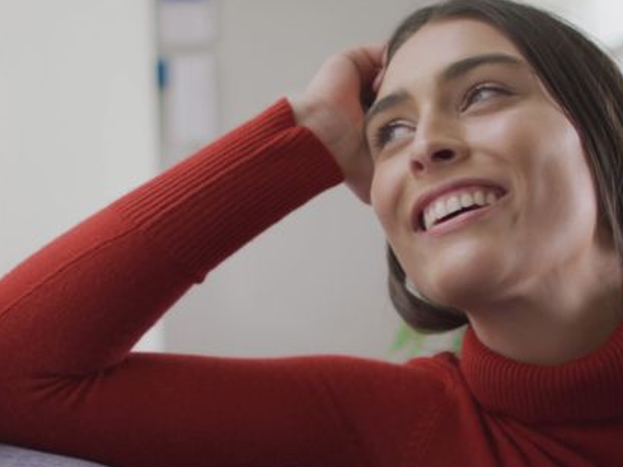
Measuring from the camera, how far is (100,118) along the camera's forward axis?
7.21ft

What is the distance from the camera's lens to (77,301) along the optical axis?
1157mm

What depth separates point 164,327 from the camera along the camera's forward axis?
11.1ft

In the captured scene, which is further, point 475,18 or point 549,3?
point 549,3

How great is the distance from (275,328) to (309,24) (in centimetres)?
93

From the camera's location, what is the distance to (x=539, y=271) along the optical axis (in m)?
1.12

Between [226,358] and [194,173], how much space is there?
0.19 m

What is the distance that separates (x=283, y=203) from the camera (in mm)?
1273

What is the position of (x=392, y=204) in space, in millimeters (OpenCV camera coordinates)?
(76, -27, 1193)

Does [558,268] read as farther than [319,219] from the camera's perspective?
No

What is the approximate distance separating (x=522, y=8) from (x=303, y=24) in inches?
104

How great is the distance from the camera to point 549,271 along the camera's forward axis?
115 cm

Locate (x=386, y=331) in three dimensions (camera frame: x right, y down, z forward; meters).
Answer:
(0.23, 0.30, 3.84)

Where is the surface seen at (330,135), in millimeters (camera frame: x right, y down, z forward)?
(19, -100, 1292)

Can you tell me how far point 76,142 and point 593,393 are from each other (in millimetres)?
1059

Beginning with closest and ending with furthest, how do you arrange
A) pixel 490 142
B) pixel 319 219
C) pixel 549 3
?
1. pixel 490 142
2. pixel 319 219
3. pixel 549 3

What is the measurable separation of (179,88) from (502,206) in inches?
111

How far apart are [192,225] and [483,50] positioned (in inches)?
12.7

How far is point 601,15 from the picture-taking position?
7.57 m

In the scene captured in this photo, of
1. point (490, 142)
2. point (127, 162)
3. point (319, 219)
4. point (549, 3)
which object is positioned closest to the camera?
point (490, 142)

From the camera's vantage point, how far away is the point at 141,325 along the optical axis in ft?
3.92

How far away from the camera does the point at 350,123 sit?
130 cm

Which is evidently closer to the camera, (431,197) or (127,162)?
(431,197)
